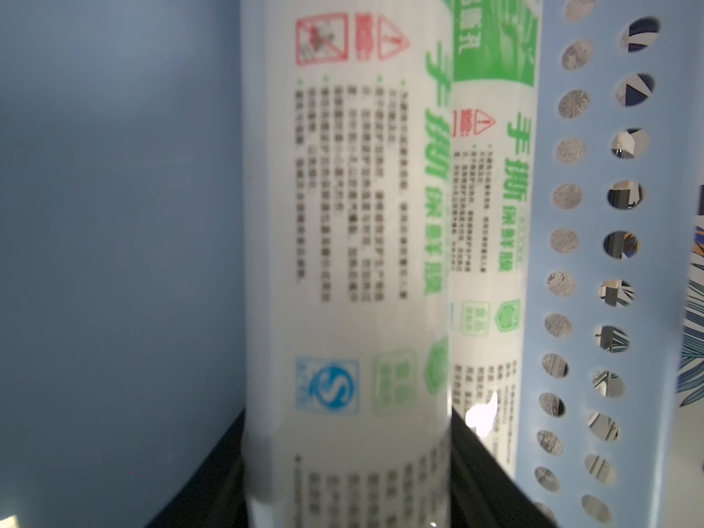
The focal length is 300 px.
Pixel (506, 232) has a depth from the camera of 8 cm.
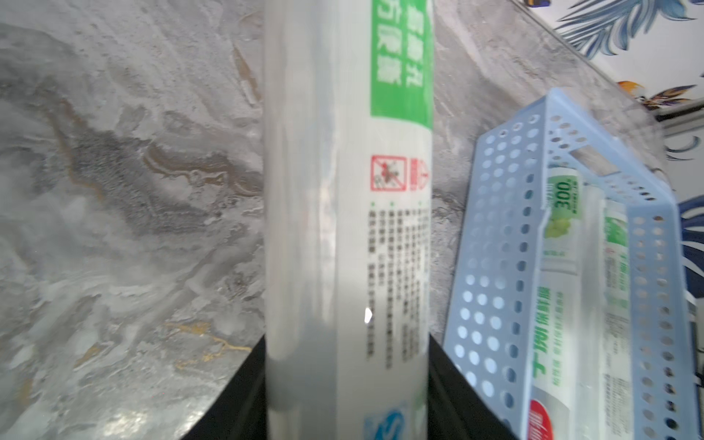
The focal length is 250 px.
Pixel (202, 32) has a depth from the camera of 19 cm.
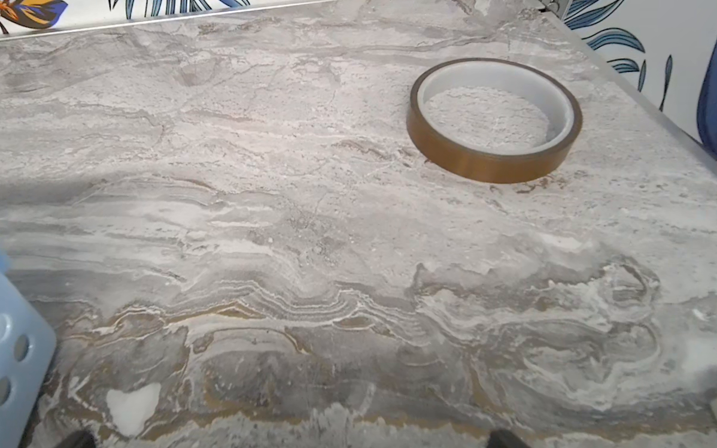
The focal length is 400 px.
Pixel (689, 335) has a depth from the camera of 19 cm.
